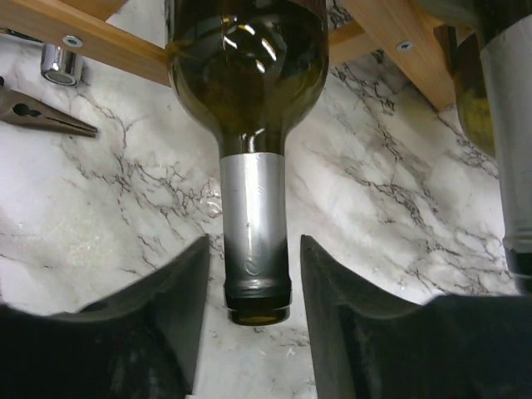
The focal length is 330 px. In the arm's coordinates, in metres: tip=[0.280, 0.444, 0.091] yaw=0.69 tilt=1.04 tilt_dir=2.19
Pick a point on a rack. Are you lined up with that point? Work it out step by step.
Rack: pixel (394, 27)
Where the gripper would land if it went straight down: (255, 244)
Offset right in the image ≈ 0.058 m
Offset up in the image ≈ 0.091 m
Image right, in the arm's axes = (cos(yaw), sin(yaw)) = (cos(0.69), sin(0.69)) = (0.771, 0.637)
Image up, in the arm's axes = (-sin(yaw), cos(yaw)) = (-0.637, 0.771)
Move = offset right * image right + offset up * image up = 0.058 * (0.771, 0.637) + 0.091 * (-0.637, 0.771) = (-0.013, 0.107) m
Goal = tip + move = (0.280, 0.444) + (-0.013, 0.107) = (0.267, 0.551) m
Length of the move = sqrt((-0.013)^2 + 0.107^2) = 0.108 m
Lined up (within 0.02 m)? 0.108 >= 0.02, so no
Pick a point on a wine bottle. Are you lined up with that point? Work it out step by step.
Wine bottle: pixel (501, 22)
Where the gripper would land if it went straight down: (255, 244)
Offset right in the image ≈ 0.058 m
Offset up in the image ≈ 0.051 m
Image right, in the arm's axes = (cos(yaw), sin(yaw)) = (cos(0.69), sin(0.69)) = (0.771, 0.637)
Image up, in the arm's axes = (-sin(yaw), cos(yaw)) = (-0.637, 0.771)
Move = offset right * image right + offset up * image up = 0.058 * (0.771, 0.637) + 0.051 * (-0.637, 0.771) = (0.012, 0.076) m
Goal = tip + move = (0.280, 0.444) + (0.012, 0.076) = (0.292, 0.520) m
Length of the move = sqrt(0.012^2 + 0.076^2) = 0.077 m
Lined up (within 0.02 m)? 0.077 >= 0.02, so no
